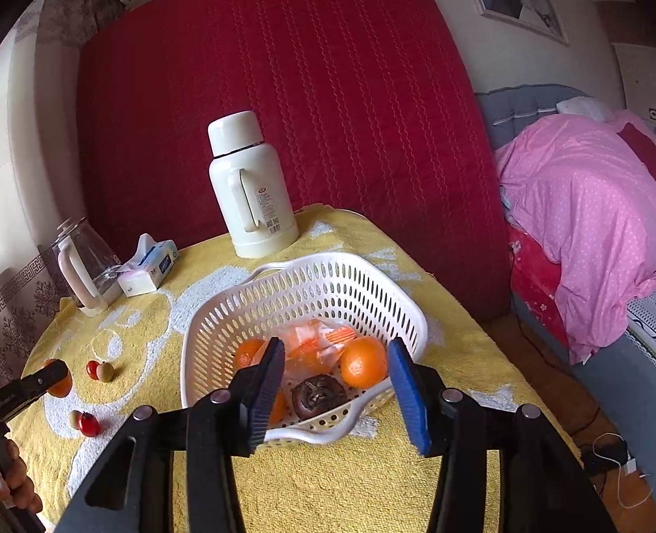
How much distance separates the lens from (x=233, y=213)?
16.67 inches

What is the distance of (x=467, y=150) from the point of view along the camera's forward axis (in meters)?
0.912

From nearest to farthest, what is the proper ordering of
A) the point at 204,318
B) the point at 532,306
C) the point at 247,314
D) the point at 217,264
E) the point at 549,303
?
the point at 204,318 < the point at 247,314 < the point at 217,264 < the point at 549,303 < the point at 532,306

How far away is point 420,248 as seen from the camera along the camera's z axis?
3.254ft

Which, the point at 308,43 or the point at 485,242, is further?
the point at 485,242

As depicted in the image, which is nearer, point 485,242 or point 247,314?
point 247,314

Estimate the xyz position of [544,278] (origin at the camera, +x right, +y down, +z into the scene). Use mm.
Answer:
(829, 38, 803)

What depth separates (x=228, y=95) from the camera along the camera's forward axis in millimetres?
818

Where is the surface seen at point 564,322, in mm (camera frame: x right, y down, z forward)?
(840, 188, 681)

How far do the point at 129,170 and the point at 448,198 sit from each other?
4.196 ft

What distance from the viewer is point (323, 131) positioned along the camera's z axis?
88.5cm

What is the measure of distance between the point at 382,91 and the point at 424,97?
171mm

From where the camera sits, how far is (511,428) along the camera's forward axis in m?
0.059

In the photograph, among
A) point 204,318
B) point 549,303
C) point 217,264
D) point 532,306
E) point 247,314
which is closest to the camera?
point 204,318

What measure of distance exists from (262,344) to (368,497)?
0.495 ft

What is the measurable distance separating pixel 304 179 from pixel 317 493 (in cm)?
91.1

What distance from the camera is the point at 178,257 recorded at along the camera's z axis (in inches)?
20.96

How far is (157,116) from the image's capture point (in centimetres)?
79.5

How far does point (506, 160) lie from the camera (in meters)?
1.028

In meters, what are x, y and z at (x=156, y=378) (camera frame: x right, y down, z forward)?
(-0.200, 0.127, 0.250)

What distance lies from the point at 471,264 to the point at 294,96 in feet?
3.129

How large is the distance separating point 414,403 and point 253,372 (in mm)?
57

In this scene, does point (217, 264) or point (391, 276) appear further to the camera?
point (217, 264)
